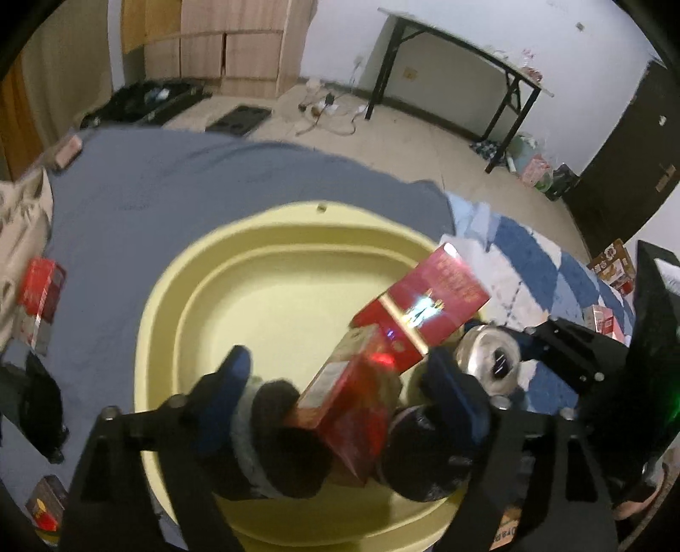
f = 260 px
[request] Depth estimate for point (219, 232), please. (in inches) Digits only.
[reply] 6.7
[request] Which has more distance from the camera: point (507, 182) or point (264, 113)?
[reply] point (507, 182)
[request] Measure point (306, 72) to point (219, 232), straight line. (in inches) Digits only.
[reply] 77.9
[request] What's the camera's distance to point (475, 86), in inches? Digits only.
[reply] 51.0
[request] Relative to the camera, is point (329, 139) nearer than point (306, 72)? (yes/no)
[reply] yes
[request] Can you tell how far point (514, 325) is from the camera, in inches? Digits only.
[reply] 8.9
